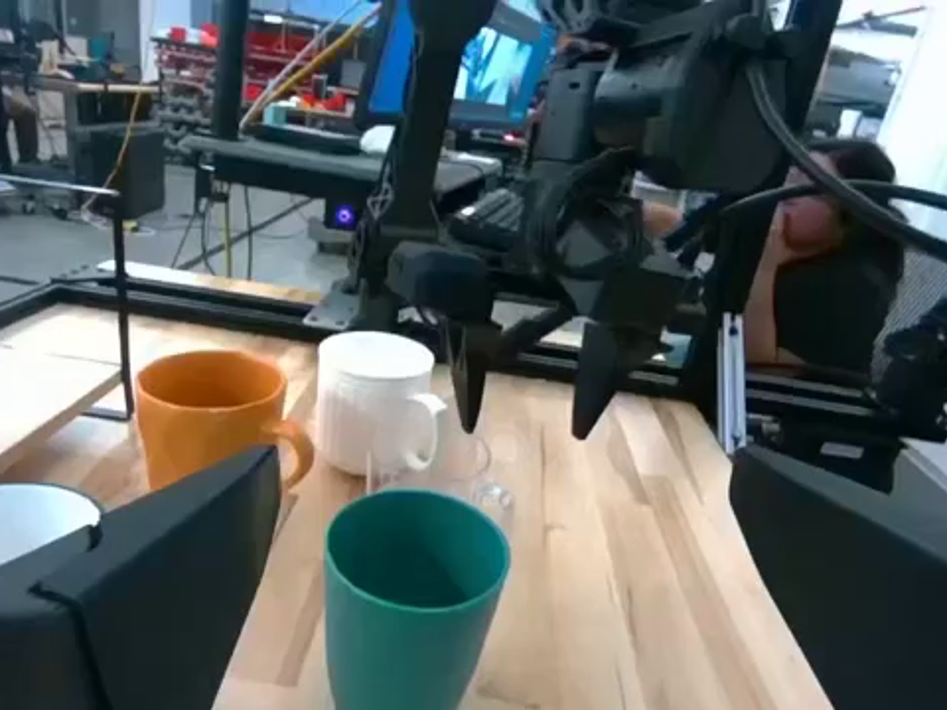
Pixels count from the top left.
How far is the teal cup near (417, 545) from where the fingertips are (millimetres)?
Around 212 millimetres.
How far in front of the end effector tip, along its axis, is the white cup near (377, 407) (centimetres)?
Around 31.7 centimetres.
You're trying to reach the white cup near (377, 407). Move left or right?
Left.
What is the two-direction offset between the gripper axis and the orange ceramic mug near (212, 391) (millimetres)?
Left 172 millimetres, then down 110 millimetres.
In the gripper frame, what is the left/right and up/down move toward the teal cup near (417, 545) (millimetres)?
Left 27 millimetres, then down 133 millimetres.
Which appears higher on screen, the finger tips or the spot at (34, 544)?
The finger tips.
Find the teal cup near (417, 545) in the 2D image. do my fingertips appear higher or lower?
Higher.
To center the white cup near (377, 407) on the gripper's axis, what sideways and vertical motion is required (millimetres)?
Left 63 millimetres, then down 130 millimetres.
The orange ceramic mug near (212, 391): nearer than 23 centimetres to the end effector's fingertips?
No.
